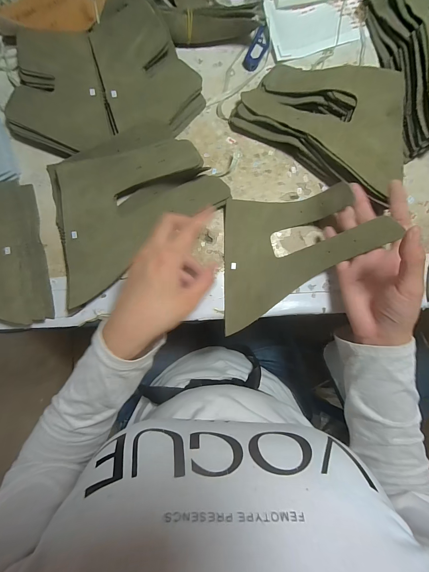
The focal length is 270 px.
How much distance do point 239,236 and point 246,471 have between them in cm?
23.3

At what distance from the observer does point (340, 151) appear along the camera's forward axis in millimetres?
303

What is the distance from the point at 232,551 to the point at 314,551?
0.147 ft

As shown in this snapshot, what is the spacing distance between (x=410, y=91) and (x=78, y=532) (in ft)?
1.677

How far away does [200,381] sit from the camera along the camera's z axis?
371mm

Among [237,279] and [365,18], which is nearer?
[237,279]

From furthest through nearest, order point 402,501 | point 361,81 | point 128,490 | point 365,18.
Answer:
point 365,18, point 361,81, point 402,501, point 128,490

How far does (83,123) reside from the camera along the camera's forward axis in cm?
30.8

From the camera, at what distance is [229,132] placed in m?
0.338

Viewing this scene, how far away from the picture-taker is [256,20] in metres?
0.329

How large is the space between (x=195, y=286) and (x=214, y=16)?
0.318m

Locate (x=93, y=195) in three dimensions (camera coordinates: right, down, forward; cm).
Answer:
(-13.7, -10.2, 30.4)

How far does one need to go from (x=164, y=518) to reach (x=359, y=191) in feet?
1.060

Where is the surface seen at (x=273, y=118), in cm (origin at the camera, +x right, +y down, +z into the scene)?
(6.9, -19.5, 31.5)

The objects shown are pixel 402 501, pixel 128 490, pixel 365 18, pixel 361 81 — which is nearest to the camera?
pixel 128 490

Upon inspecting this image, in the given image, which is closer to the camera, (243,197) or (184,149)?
(184,149)

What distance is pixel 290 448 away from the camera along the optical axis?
0.199 m

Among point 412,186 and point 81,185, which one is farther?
point 412,186

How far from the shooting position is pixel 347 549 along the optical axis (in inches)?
5.82

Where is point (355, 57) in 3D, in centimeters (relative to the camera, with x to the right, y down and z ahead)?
(18.3, -29.6, 34.8)

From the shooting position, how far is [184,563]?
13.9cm

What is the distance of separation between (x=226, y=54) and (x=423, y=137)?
26.1 cm

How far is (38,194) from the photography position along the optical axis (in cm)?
32.4
